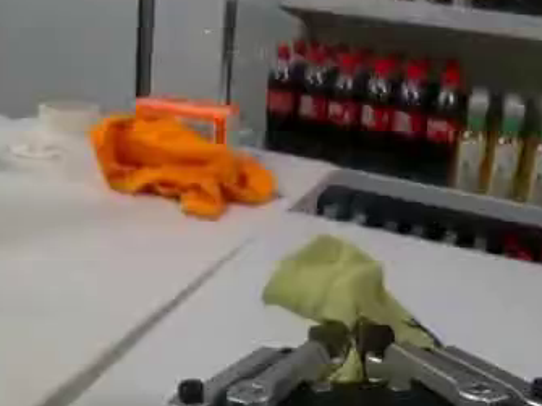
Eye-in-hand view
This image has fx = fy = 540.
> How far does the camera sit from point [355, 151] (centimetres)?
116.0 cm
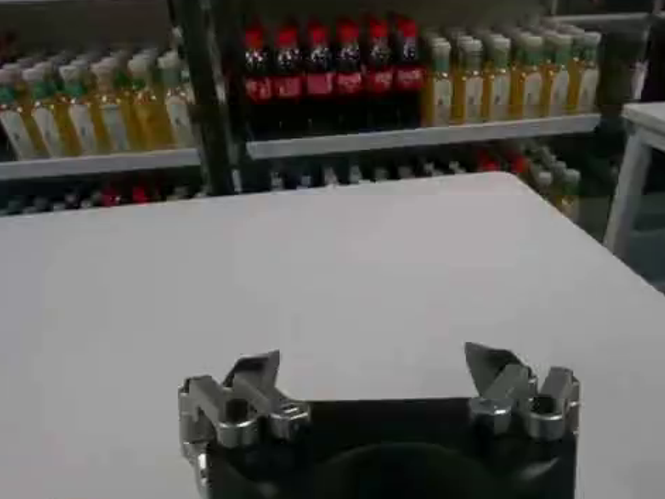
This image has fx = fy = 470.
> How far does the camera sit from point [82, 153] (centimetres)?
113.8 cm
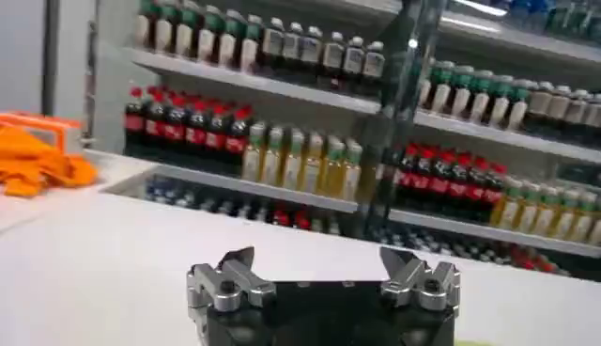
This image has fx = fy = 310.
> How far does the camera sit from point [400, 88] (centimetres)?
96.0 cm
